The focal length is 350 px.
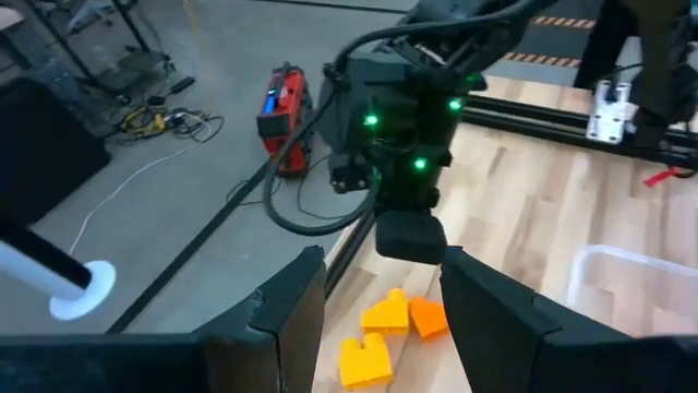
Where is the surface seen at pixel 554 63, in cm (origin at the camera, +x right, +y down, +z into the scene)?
(125.6, -84.5, 217.3)

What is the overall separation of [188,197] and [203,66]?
1.526m

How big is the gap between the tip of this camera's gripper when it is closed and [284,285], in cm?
4.1

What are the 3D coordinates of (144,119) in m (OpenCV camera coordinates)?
(-1.498, -0.580, 2.527)

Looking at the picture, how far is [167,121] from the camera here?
2443mm

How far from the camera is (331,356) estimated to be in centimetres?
48.8

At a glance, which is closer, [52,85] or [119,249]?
[119,249]

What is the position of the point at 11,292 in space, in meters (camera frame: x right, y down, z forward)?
(-1.701, 0.459, 1.747)

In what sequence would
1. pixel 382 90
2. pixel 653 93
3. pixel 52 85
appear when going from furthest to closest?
pixel 52 85 > pixel 653 93 > pixel 382 90

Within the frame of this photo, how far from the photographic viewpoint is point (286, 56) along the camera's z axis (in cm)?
285.6

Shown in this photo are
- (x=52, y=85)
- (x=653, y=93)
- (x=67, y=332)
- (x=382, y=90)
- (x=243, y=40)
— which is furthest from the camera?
(x=243, y=40)

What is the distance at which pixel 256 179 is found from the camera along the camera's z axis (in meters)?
1.985

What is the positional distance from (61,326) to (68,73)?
165.9 cm

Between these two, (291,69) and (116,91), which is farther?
(116,91)

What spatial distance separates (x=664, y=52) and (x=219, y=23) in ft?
12.594

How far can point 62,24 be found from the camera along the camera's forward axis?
350.1 centimetres

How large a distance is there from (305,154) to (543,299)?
6.060 feet

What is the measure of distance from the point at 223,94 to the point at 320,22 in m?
1.183

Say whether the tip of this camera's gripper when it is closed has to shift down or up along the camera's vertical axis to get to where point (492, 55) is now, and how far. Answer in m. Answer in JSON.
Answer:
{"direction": "up", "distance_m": 0.127}

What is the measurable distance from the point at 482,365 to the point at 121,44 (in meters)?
4.003

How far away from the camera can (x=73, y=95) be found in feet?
7.531

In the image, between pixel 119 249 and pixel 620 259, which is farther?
pixel 119 249

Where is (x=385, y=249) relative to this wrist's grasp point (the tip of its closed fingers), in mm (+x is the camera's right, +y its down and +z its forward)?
(18, 23, 193)

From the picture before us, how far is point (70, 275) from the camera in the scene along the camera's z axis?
158.5cm

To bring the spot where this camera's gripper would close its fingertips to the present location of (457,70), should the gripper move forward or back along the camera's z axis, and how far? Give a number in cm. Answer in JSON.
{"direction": "forward", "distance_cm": 15.2}

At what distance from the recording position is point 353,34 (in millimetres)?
2932

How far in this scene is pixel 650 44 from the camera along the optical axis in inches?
17.12
